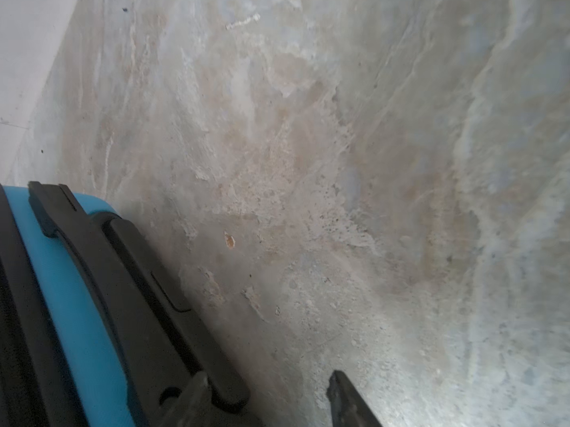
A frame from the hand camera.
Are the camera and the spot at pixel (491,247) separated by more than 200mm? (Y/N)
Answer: N.
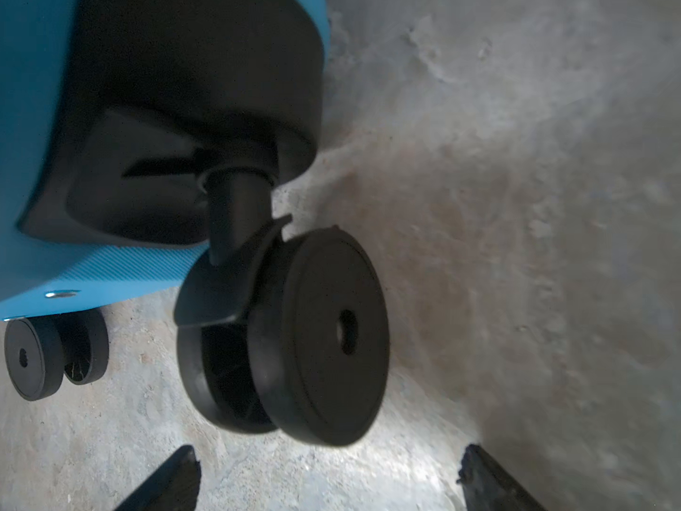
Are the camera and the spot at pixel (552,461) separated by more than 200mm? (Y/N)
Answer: N.
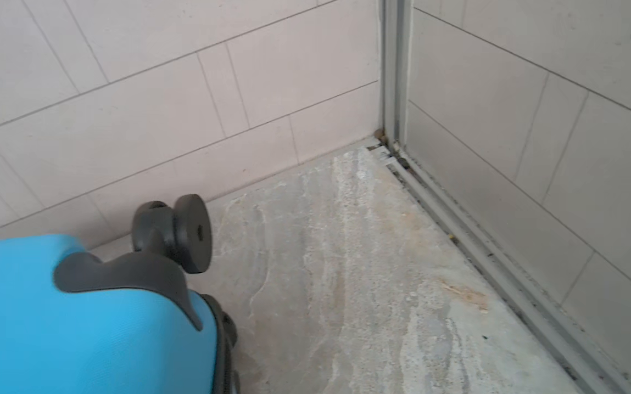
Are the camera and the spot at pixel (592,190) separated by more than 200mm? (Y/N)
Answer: Y.
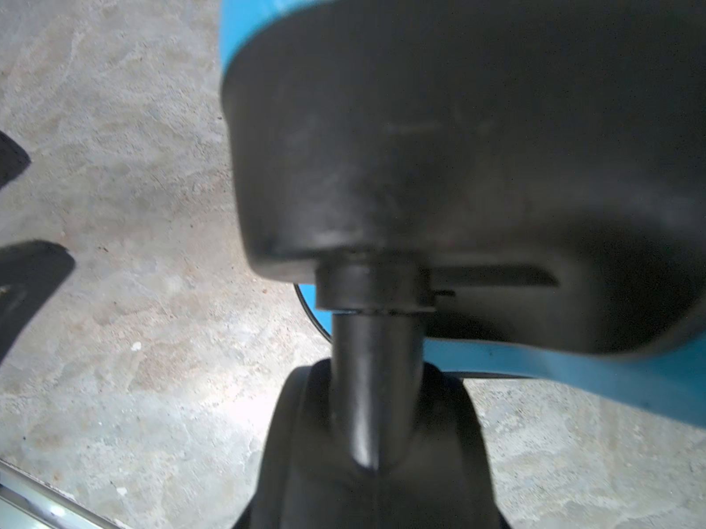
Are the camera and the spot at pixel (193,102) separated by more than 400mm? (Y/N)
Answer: N.
